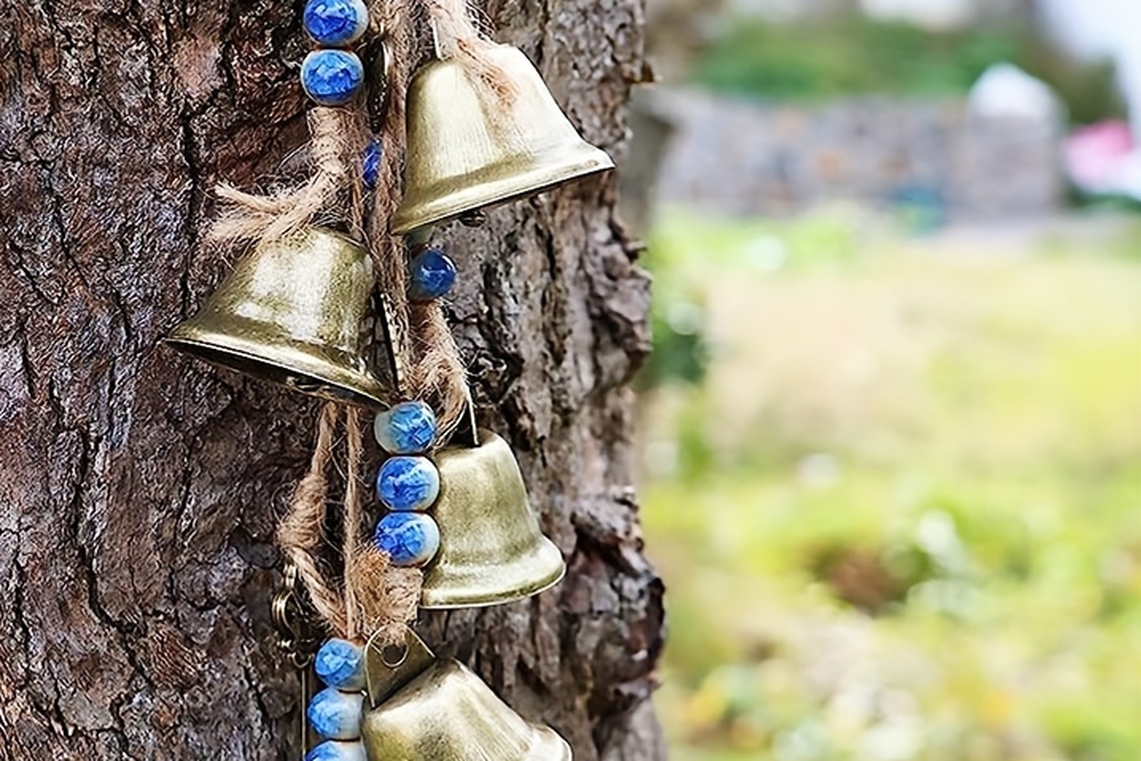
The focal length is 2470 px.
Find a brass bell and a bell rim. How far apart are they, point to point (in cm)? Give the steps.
Brass bell: pixel (447, 760), depth ~ 47.0 cm
Bell rim: pixel (277, 370), depth ~ 45.3 cm
Offset across the image ~ 7.9 cm
Depth offset = 47.0 - 45.3 = 1.7 cm
Total distance = sqrt(offset across the image**2 + depth offset**2) = sqrt(7.9**2 + 1.7**2) = 8.1 cm
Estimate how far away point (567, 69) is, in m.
0.518
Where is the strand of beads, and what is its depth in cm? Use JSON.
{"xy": [338, 19], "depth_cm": 44.0}
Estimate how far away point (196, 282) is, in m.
0.465
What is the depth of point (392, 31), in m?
0.454
